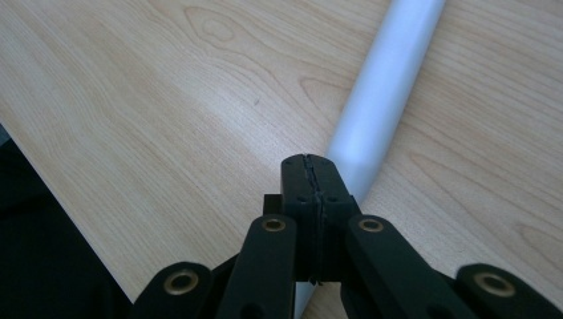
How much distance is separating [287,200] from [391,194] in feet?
0.227

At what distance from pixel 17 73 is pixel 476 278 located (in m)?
0.264

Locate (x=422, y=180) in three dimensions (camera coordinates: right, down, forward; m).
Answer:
(0.064, 0.009, 0.129)

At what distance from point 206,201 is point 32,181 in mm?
107

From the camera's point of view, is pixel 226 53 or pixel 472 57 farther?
pixel 226 53

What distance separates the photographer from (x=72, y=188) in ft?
0.503

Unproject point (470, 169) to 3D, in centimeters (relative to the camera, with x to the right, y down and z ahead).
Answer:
(8.4, 0.4, 12.7)

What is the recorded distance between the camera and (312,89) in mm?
153

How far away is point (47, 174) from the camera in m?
0.158

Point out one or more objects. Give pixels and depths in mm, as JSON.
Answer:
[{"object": "white tube", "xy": [385, 93], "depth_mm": 129}]

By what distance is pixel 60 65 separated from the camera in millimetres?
187

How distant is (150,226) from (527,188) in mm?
170

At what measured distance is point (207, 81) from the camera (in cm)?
16.5

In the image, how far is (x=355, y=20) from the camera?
0.164m

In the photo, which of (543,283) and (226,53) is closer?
(543,283)

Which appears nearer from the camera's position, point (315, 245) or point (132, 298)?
point (315, 245)

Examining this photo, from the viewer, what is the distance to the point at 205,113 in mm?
158

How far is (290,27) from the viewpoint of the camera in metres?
0.170
